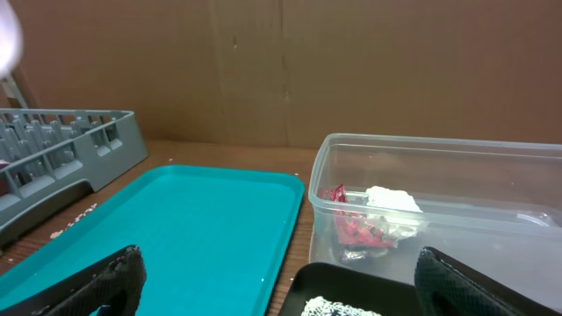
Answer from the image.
<question>Is the separation between pixel (118, 23) and the camera under 60 inches?
A) Yes B) No</question>
<answer>A</answer>
<question>whats closer to the camera pixel (510, 171) or the brown cardboard wall seen at (351, 61)
A) the brown cardboard wall seen at (351, 61) B) pixel (510, 171)</question>
<answer>B</answer>
<question>Say the depth of pixel (130, 166).
A) 23.0 inches B) 57.0 inches C) 36.2 inches</question>
<answer>A</answer>
<question>Could you estimate how far pixel (54, 168) is from the camera?
A) 6.6 inches B) 17.5 inches C) 10.7 inches</question>
<answer>B</answer>
<question>how far apart pixel (510, 171) and the brown cardboard wall seen at (351, 61)
A) 3.0 inches B) 24.1 inches C) 12.1 inches D) 6.1 inches</question>
<answer>C</answer>
<question>distance camera pixel (451, 249)
A) 14.1 inches B) 10.0 inches</question>
<answer>B</answer>
<question>pixel (107, 173) or pixel (161, 106) nearer to camera
A) pixel (161, 106) B) pixel (107, 173)</question>
<answer>B</answer>
